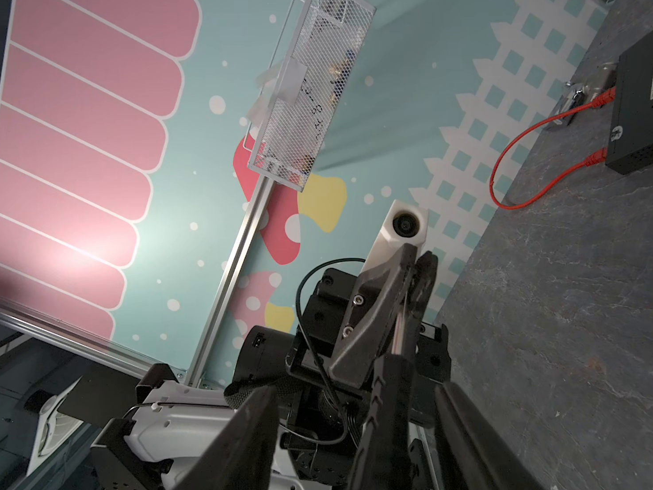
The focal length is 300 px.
Q: distance camera pixel column 532, row 55
Measure in cm. A rough figure will do. Tell me briefly.
A: 50cm.
Q: Distance of pixel column 648, row 325 from the lens, in cm? A rough figure will do. Tell me briefly.
A: 23cm.
Q: Of pixel column 599, row 373 and pixel column 426, row 48, which lies nearer to the camera? Tell me briefly.
A: Pretty sure it's pixel column 599, row 373.
Q: Estimate how far from the lens pixel column 40, row 19 is. Measure in cm. A rough figure will do. Tell me briefly.
A: I'd estimate 56cm.
